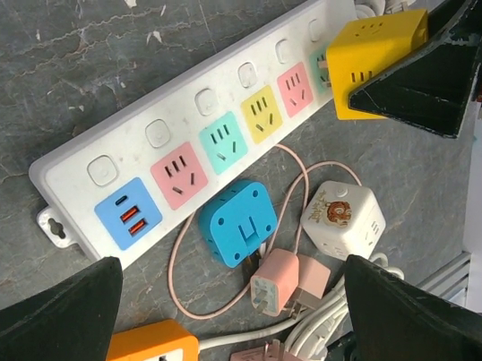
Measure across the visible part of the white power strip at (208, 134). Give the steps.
Physical size ≈ 7.9 cm
Edges: (175, 78), (234, 178)
Size in pixels = √((234 - 175)² + (178 - 78)²) = 116 px
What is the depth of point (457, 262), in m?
0.70
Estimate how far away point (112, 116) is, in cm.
23.9
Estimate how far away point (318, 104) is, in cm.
33.2
